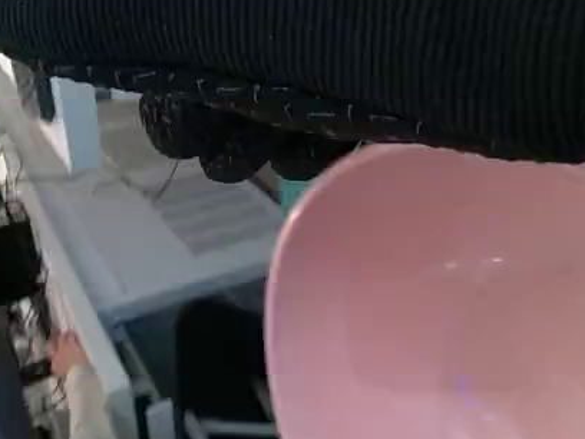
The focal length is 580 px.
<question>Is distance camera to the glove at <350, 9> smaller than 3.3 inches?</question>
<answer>Yes</answer>
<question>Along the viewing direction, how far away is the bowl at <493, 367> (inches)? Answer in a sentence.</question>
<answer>The z-distance from the camera to the bowl at <493, 367> is 7.3 inches.</answer>
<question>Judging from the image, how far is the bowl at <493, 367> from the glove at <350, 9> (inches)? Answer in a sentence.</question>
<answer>The actual distance between the bowl at <493, 367> and the glove at <350, 9> is close to 6.0 inches.</answer>
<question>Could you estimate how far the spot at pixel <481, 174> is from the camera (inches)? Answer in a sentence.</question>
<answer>In this image, the depth of the spot at pixel <481, 174> is roughly 5.7 inches.</answer>
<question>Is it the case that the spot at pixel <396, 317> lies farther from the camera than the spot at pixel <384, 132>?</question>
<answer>Yes</answer>
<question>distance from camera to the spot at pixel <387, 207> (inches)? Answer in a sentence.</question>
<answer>The distance from the camera to the spot at pixel <387, 207> is 6.2 inches.</answer>
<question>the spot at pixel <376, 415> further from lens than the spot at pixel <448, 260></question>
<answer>Yes</answer>
